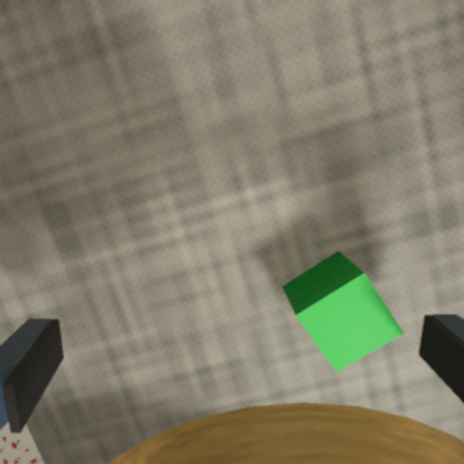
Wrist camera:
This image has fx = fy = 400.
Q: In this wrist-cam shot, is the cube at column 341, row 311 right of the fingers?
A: yes
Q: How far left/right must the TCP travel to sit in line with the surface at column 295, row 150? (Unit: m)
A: 0.019 meters right
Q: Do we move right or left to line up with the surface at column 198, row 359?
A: left
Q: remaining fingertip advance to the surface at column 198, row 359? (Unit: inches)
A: 1.0 inches
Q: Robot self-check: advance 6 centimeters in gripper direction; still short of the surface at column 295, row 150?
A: no
